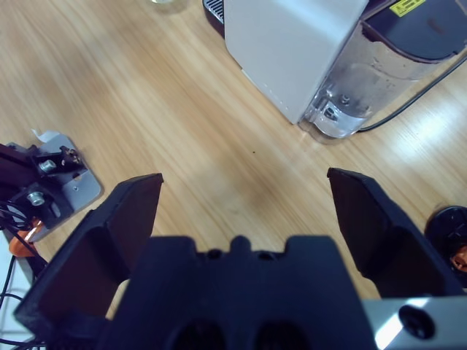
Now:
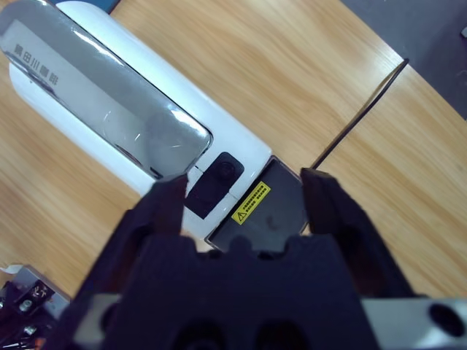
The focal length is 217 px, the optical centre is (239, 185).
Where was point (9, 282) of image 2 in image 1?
[36, 147]
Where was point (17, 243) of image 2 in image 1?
[65, 111]
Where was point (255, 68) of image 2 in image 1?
hidden
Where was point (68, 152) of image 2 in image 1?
[159, 42]
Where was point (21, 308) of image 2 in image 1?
[41, 166]
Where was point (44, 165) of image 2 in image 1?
[130, 47]
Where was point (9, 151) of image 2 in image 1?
[101, 30]
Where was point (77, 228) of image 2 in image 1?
[141, 110]
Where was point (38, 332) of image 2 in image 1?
[41, 210]
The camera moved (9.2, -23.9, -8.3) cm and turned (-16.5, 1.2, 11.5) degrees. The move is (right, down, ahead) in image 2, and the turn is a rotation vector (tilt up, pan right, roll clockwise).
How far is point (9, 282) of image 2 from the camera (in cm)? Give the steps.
Same point in image 1: (36, 147)
Lens distortion: too large to triangulate
Depth by eye ≈ 34.8 cm
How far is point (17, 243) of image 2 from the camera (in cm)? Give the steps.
Same point in image 1: (65, 111)
Lens distortion: too large to triangulate
Depth by eye ≈ 35.7 cm
